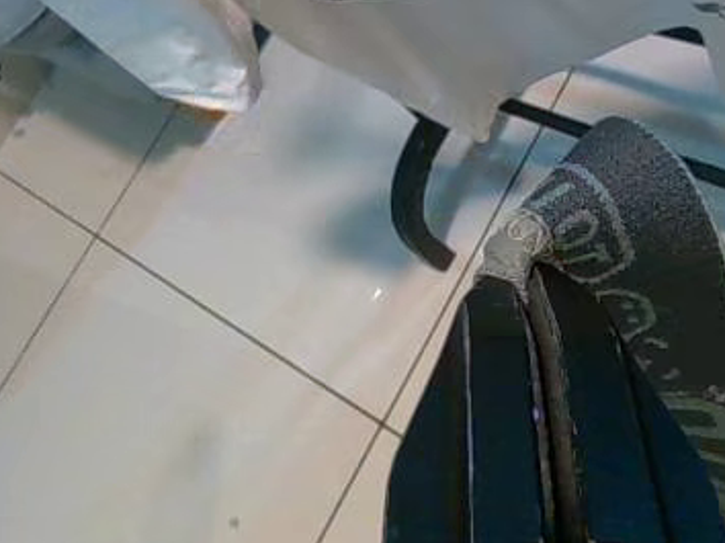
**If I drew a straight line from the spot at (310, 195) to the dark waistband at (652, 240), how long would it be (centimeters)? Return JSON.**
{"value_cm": 91.2}

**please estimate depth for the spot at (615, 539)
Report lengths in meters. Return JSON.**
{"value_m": 0.070}

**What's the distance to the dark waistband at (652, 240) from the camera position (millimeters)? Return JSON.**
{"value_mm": 112}

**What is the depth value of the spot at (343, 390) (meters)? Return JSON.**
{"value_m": 0.901}

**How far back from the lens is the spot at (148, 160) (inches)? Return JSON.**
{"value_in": 47.2}

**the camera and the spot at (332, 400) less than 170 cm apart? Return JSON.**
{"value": true}

